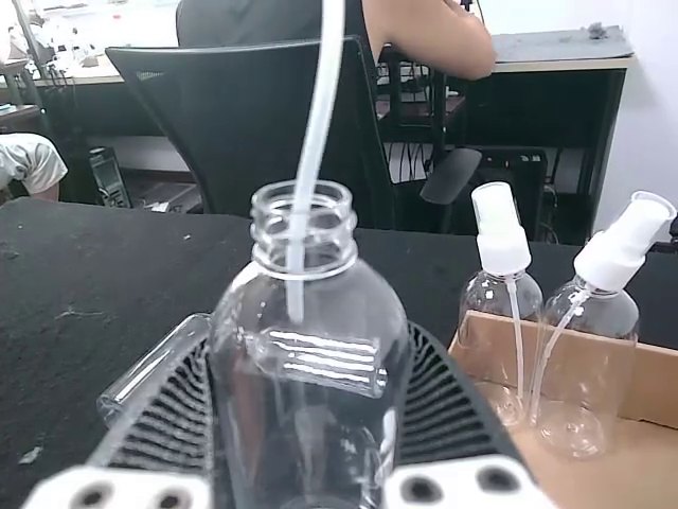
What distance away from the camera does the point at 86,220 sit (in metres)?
0.569

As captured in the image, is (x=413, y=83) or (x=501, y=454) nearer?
(x=501, y=454)

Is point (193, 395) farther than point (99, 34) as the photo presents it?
No

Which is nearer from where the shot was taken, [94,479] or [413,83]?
[94,479]

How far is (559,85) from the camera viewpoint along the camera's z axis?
1.750 m

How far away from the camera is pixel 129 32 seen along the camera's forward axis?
191.4 cm

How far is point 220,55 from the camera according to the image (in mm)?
657

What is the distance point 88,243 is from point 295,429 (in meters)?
0.489

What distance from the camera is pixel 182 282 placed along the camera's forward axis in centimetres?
42.4

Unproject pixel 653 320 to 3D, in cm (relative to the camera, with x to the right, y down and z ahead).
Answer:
(21.9, 4.9, 32.9)

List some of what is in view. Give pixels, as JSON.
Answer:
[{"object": "clear bottle", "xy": [305, 393]}]

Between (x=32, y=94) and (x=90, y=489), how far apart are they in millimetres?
2152

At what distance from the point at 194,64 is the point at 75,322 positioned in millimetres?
429

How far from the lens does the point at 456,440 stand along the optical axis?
88mm

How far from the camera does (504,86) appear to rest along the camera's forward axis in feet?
5.870

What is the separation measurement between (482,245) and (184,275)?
0.956 ft

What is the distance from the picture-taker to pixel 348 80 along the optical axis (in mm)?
654

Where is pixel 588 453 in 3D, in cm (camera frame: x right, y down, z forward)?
(13.1, 10.4, 24.6)
